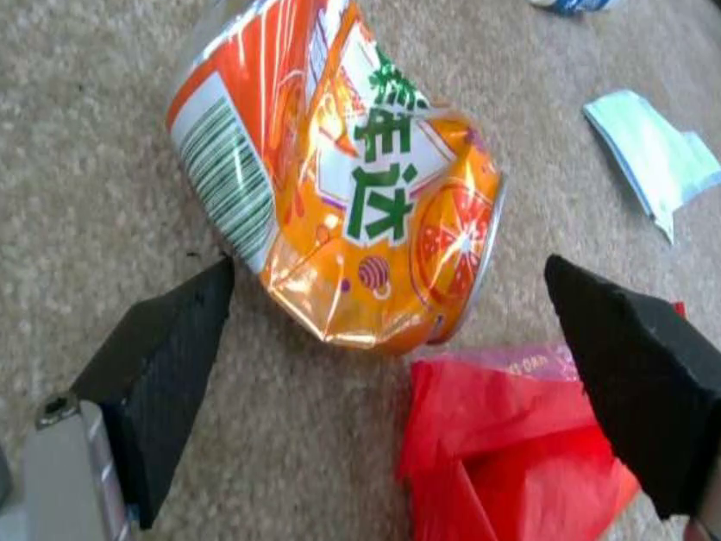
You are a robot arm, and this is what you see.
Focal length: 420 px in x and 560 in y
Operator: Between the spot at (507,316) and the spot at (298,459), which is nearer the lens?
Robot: The spot at (298,459)
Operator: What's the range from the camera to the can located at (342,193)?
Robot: About 13.6 cm
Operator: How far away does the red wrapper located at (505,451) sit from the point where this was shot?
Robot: About 13.6 cm
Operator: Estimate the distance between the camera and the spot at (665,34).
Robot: About 58.4 cm
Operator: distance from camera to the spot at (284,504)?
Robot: About 12.0 cm
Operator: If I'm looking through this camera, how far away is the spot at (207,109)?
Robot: About 10.3 cm
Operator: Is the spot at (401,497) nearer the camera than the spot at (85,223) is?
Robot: No
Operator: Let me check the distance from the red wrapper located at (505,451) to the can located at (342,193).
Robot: About 8.3 cm
